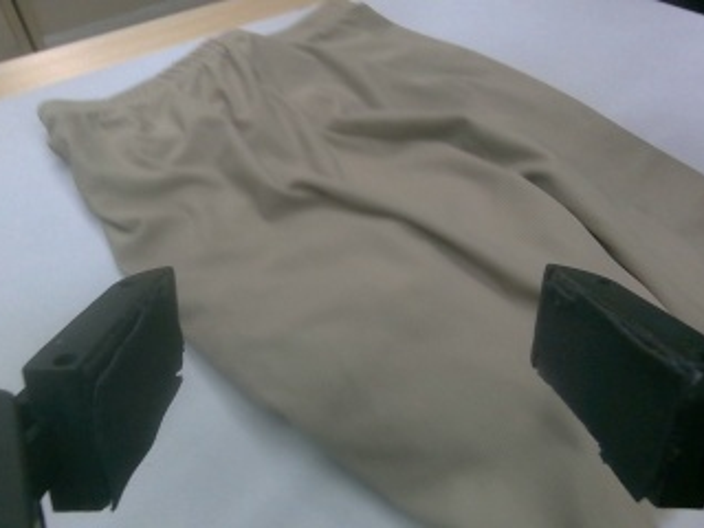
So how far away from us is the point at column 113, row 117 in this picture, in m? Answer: Estimated at 0.286 m.
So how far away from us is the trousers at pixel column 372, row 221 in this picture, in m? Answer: Estimated at 0.243 m.
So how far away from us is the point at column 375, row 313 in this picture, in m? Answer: Estimated at 0.216 m.
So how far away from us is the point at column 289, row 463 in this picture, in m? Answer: Estimated at 0.172 m.
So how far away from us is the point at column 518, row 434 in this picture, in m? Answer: Estimated at 0.187 m.
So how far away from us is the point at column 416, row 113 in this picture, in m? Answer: Estimated at 0.303 m.
